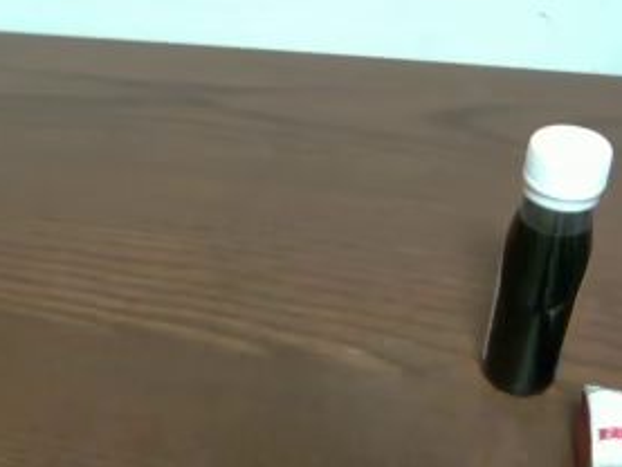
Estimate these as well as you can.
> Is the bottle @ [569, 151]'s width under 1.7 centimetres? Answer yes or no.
No
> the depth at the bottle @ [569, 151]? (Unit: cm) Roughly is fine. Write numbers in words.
Twenty-five centimetres
